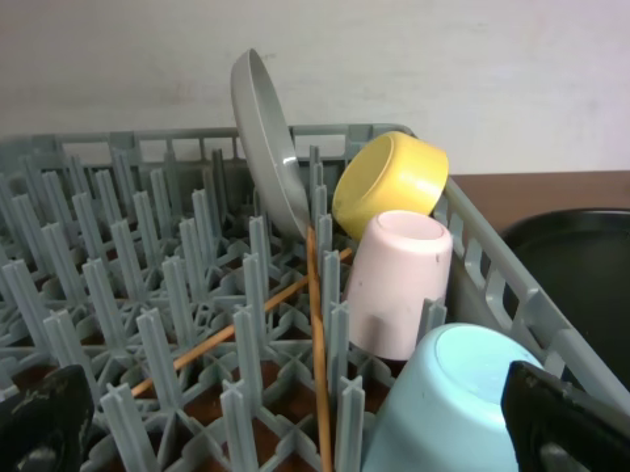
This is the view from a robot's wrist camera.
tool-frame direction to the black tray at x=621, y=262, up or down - Down.
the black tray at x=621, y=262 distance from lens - 40.9 cm.
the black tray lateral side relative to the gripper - Right.
